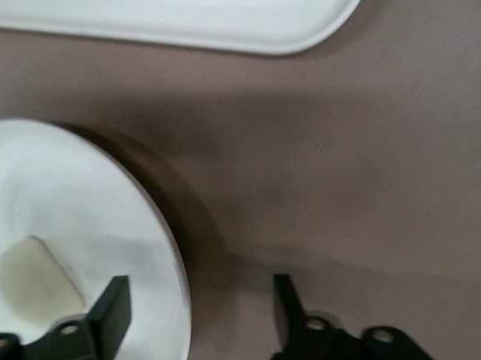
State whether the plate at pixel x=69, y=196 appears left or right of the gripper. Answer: The plate at pixel x=69, y=196? left.
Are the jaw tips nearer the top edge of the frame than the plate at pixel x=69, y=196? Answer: No.
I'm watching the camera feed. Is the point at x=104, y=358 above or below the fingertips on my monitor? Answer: The point at x=104, y=358 appears below the fingertips in the image.
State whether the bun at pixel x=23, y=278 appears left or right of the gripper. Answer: The bun at pixel x=23, y=278? left.
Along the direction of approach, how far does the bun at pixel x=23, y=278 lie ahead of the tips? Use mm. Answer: 42 mm more.
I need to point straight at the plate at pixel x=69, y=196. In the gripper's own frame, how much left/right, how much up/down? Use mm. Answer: Move the gripper 80 mm left and 35 mm up.
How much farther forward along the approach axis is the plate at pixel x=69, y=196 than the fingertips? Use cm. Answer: Estimated 4.6 cm.
